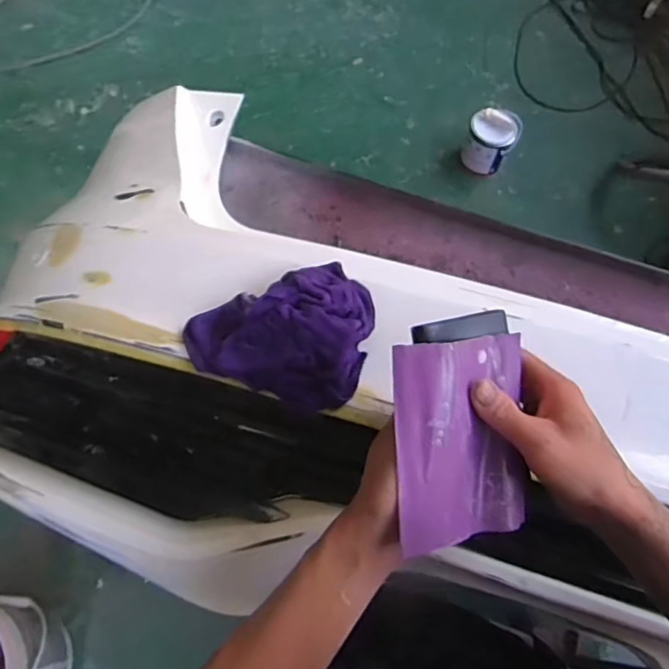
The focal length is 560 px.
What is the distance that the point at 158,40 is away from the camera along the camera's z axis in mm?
2138

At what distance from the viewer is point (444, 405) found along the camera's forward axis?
1.216 ft

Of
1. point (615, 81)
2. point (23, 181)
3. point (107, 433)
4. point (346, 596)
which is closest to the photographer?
point (346, 596)

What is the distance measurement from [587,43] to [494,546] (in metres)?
2.272

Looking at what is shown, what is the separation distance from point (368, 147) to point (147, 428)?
1645 mm

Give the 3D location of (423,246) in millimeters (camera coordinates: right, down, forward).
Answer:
(132, -129, 827)

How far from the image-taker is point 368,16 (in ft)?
7.275

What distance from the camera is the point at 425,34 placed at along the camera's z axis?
2.193 meters

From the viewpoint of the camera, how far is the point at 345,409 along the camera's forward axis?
1.708 feet

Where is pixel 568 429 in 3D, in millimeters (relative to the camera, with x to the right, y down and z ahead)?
(158, 64, 378)

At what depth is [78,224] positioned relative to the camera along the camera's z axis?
71.2 cm

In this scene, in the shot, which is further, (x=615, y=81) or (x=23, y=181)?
(x=615, y=81)

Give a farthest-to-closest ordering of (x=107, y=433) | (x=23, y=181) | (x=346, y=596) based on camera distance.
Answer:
(x=23, y=181)
(x=107, y=433)
(x=346, y=596)

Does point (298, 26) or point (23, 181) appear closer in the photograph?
point (23, 181)

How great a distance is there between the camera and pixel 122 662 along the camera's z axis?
1301 millimetres

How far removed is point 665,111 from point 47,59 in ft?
7.650

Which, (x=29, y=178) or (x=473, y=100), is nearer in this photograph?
(x=29, y=178)

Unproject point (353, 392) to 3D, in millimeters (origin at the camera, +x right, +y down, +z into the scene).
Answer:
(17, 54, 523)

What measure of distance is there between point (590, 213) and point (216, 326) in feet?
5.592

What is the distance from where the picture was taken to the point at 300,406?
52.4 cm

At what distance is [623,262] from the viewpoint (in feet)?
2.625

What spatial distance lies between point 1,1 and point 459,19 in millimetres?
1794

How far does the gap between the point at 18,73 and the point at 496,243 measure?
2054mm
